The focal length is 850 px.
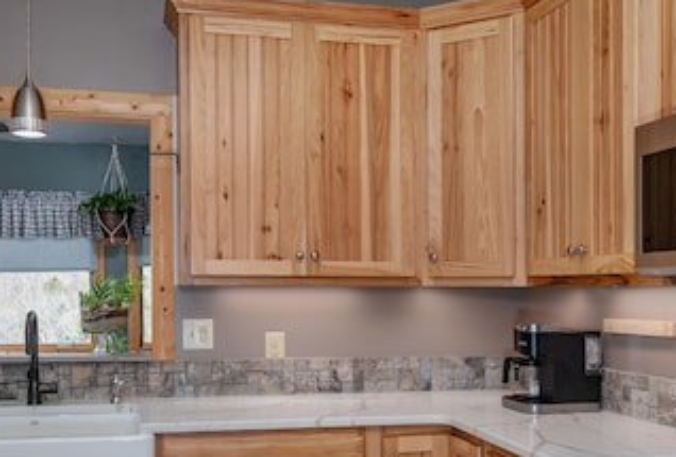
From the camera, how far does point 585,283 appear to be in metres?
2.75

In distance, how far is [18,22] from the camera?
10.2 feet

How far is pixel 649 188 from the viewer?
2186mm

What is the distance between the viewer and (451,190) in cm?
304

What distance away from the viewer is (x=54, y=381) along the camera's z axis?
2971 millimetres

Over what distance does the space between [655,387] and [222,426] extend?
1343 millimetres

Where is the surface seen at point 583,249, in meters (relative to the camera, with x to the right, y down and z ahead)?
(0.73, 0.07, 2.56)

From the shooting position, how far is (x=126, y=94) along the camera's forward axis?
3.15 meters

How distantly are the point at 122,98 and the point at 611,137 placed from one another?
1.73 meters

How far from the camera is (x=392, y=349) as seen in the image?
3.33 meters

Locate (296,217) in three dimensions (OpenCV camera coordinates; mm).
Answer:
(-145, -33, 2955)

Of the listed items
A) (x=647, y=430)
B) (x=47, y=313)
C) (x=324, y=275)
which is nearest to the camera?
(x=647, y=430)

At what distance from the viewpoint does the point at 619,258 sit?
92.9 inches

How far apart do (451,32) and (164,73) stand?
3.48 ft

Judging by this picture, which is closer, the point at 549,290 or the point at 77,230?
the point at 549,290

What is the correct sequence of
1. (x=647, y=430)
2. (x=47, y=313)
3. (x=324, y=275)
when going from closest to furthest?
(x=647, y=430) < (x=324, y=275) < (x=47, y=313)

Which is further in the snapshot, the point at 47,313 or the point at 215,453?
the point at 47,313

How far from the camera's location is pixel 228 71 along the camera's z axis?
9.69 ft

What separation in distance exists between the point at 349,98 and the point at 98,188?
2560 millimetres

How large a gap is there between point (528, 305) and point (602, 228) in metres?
1.04

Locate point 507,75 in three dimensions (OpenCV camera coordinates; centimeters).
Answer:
(58, -52, 300)

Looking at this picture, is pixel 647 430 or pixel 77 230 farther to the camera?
pixel 77 230

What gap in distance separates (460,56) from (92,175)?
9.33 feet
